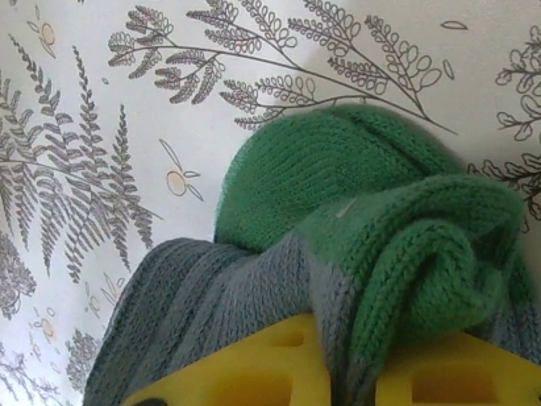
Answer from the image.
1. I need the grey-blue sock at pixel (252, 286) at the grey-green sock at pixel (369, 222). Do I move it left or right in the picture?
Right.
2. On screen, must the grey-green sock at pixel (369, 222) move down or up to reach the grey-blue sock at pixel (252, 286)?
Down.
